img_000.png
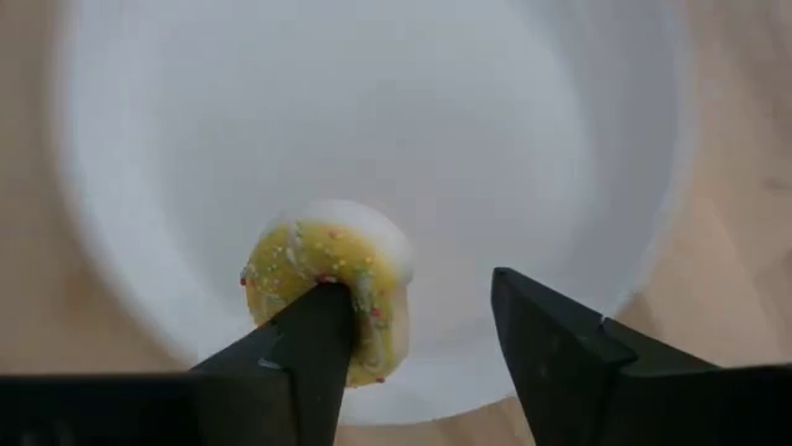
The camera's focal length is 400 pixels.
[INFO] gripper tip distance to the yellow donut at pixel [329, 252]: 33 millimetres
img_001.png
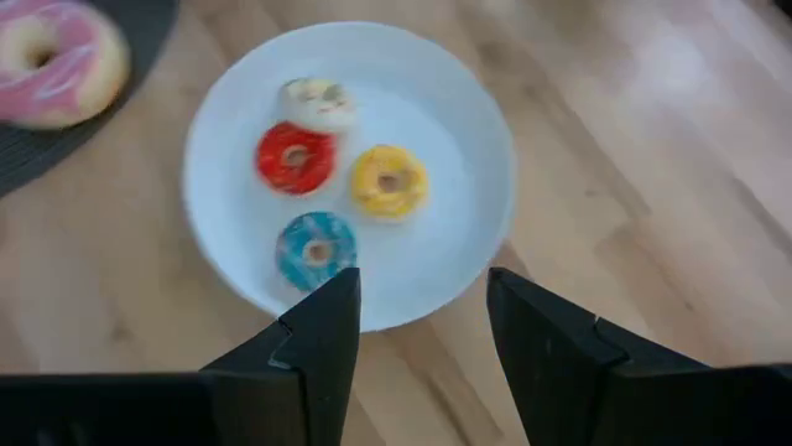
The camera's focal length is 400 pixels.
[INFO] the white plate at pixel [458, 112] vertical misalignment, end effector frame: 30 millimetres up
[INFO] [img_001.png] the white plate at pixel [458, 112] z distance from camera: 270 millimetres
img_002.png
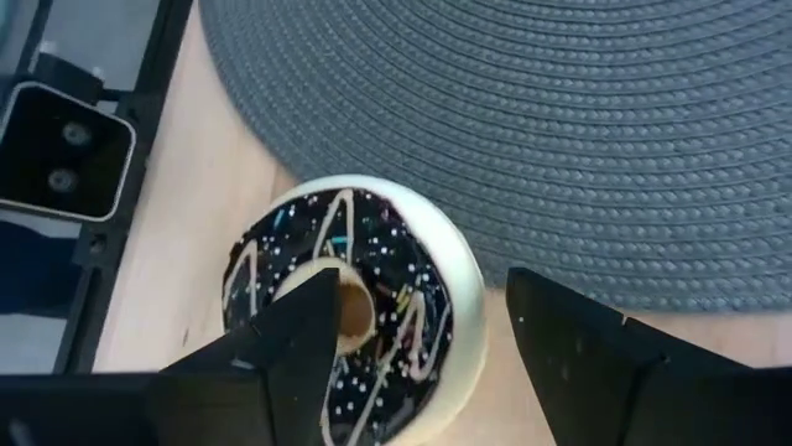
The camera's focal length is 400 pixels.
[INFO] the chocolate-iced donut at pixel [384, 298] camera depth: 104 millimetres
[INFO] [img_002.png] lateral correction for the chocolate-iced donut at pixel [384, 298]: 13 millimetres left
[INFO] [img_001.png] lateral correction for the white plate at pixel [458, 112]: right
